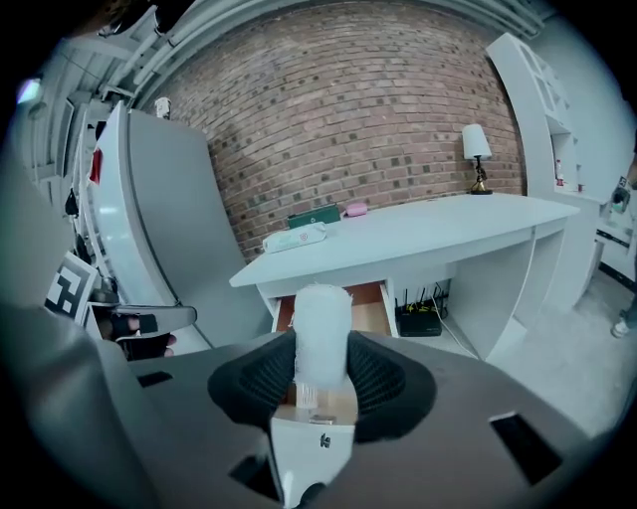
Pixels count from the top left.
From where this photo was taken, how far away is the wooden drawer at pixel (370,309)?
[A] 32.7 inches
[B] 4.6 inches
[C] 8.8 inches
[D] 17.0 inches
D
From where this photo was taken, how far away is the cylinder at pixel (321,334)?
[A] 3.9 inches
[B] 9.9 inches
[C] 6.2 inches
A
From where this photo was taken, how far away is the point at (293,139)?
[A] 27.8 inches
[B] 60.5 inches
A
From where this photo was taken, how far away is the point at (208,189)?
[A] 27.3 inches
[B] 39.0 inches
A
From where this photo was taken, how far away is the point at (322,349)?
[A] 1.9 inches
[B] 3.9 inches
B
